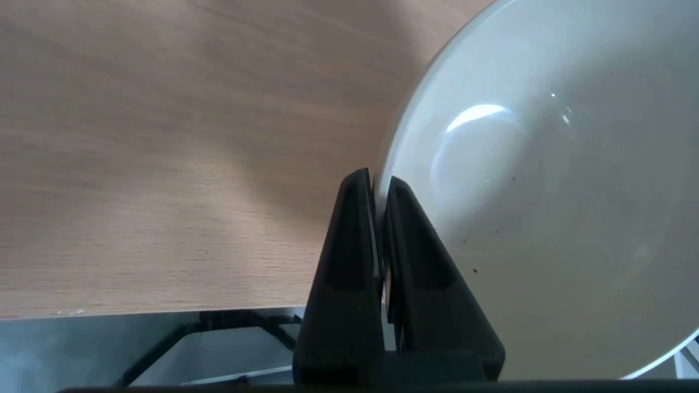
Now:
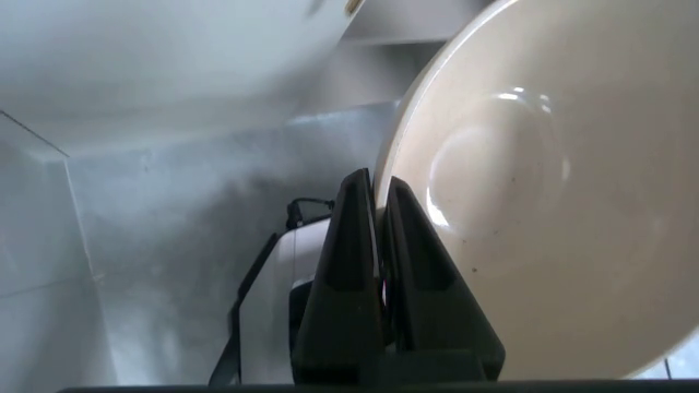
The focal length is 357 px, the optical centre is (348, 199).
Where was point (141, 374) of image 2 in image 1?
out of view
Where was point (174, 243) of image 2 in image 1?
[73, 321]
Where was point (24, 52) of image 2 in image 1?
out of view
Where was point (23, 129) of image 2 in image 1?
out of view
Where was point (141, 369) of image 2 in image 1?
out of view
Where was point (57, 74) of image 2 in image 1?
out of view
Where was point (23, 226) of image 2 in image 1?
out of view
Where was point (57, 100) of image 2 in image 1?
out of view
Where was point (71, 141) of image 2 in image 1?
out of view
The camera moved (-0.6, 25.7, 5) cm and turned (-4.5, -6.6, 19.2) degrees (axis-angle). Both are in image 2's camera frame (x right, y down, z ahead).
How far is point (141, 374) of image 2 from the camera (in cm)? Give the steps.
In image 1: out of view, so can't triangulate
Depth ≈ 72.1 cm
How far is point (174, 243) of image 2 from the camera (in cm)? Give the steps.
In image 1: (73, 321)
Lens distortion: small
With the camera's turn undone = (73, 321) rotated by (4.5, 6.6, -19.2) degrees = (184, 352)
Disparity in y = 352 − 243 = 109 px
Pixels from centre = 352 − 199 = 153 px
Depth = (focal length × move down − pixels from centre × move ahead) ÷ disparity = (357 × 25.7 − 153 × 5) ÷ 109 = (9174.9 − 765) ÷ 109 = 8409.9 ÷ 109 = 77.2 cm
